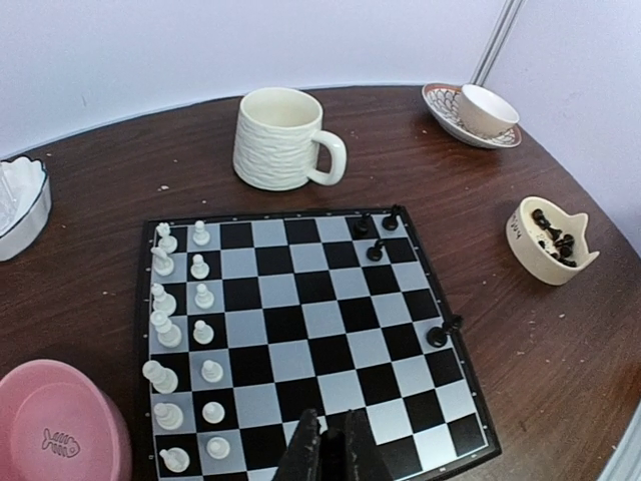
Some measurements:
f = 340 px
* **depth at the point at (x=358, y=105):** 0.54 m
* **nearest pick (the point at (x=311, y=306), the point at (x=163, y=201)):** the point at (x=311, y=306)
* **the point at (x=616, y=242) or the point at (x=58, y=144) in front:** the point at (x=58, y=144)
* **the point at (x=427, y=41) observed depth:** 0.61 m
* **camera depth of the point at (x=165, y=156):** 0.38 m
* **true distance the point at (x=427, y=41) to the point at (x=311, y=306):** 0.63 m
